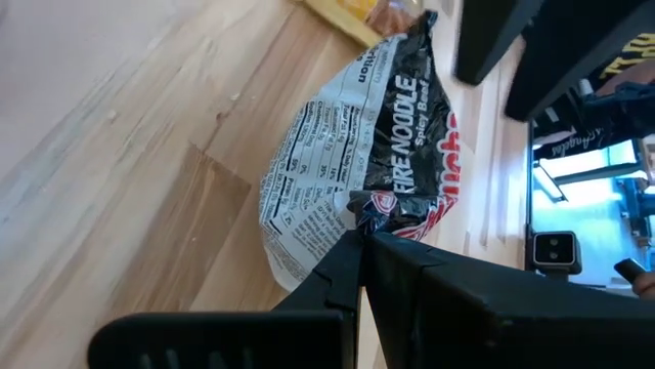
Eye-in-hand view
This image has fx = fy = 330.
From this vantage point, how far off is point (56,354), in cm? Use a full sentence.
Point (56,354) has a depth from the camera of 12.0 centimeters.

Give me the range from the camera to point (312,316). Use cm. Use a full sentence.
From the lens, point (312,316) is about 3.5 centimeters away.

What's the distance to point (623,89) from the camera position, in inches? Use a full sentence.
From the viewpoint of this photo, point (623,89) is 26.6 inches away.

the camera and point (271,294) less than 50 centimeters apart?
Yep

